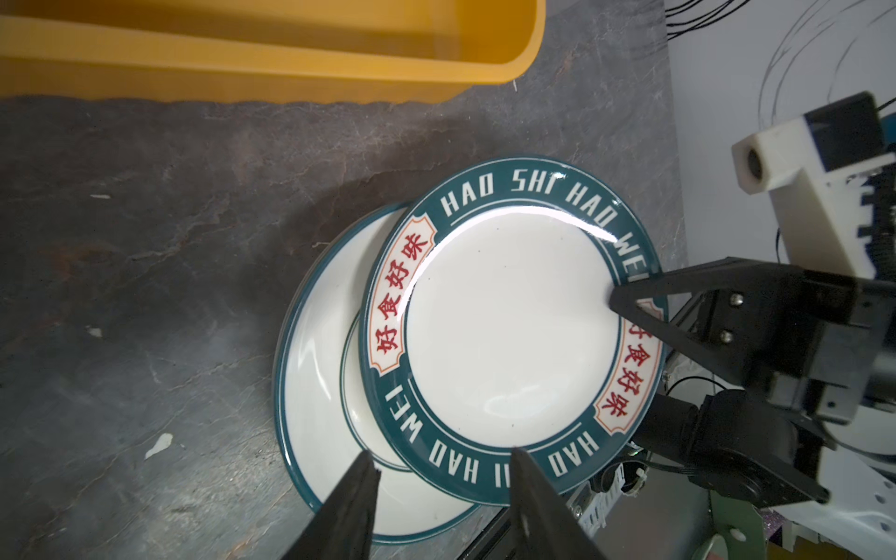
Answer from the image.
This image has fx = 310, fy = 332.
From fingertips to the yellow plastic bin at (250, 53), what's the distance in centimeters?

13.3

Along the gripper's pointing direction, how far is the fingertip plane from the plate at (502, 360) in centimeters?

9.9

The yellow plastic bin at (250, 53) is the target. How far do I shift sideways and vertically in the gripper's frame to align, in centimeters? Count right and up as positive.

(-5.9, 10.5)

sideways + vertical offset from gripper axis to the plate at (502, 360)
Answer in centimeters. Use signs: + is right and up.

(4.0, -4.4)

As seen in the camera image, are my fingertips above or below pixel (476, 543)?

above

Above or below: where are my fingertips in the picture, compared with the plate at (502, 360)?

below

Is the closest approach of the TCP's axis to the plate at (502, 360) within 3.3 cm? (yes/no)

no

